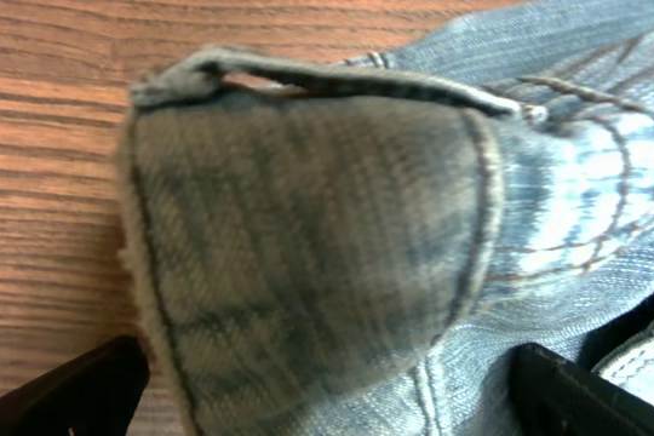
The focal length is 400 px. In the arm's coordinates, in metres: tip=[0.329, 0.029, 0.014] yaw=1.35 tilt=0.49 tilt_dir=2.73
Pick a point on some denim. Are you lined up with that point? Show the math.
Denim: at (385, 288)
Where the gripper would land: (318, 332)
Error right in the picture ≈ 0.012 m
Error up in the picture ≈ 0.018 m
Picture right, in the arm's axes = (cos(yaw), sin(yaw)) = (cos(1.35), sin(1.35)) = (0.219, 0.976)
Picture up, in the arm's axes = (-sin(yaw), cos(yaw)) = (-0.976, 0.219)
Move = error right × picture right + error up × picture up = 0.012 × (0.219, 0.976) + 0.018 × (-0.976, 0.219) = (-0.015, 0.016) m
New position = tip + move = (0.329, 0.029) + (-0.015, 0.016) = (0.314, 0.045) m
Length of the move = √((-0.015)² + 0.016²) = 0.022 m
Lined up (within 0.02 m)? 0.022 ≥ 0.02, so no
